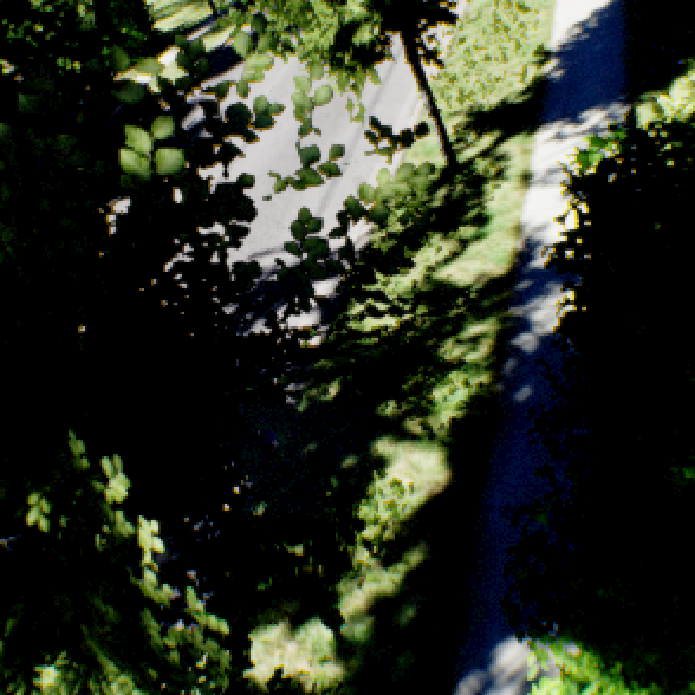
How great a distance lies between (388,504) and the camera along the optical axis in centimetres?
597

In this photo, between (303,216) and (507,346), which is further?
(507,346)

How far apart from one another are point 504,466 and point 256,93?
13.7 m

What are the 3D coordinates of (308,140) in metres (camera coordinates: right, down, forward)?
(-0.75, -3.79, 13.30)

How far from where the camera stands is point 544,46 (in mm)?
12147

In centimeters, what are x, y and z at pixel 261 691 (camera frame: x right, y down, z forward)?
(-59, 220, 519)

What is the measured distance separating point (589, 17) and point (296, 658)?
11.2 metres

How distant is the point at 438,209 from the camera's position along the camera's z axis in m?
9.28

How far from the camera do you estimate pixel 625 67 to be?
10.4 metres

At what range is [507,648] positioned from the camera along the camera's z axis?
4.83m

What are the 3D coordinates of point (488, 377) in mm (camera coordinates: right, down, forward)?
(1168, 204, 6672)

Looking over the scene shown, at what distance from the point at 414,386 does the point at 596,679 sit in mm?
4107

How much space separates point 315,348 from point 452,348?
5.22m

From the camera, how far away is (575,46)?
11.7 meters

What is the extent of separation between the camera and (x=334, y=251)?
971cm

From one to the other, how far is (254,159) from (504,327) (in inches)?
314

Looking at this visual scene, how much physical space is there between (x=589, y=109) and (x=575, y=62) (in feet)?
5.94

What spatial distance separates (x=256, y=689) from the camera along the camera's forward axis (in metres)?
5.22

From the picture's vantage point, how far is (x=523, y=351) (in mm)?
6769
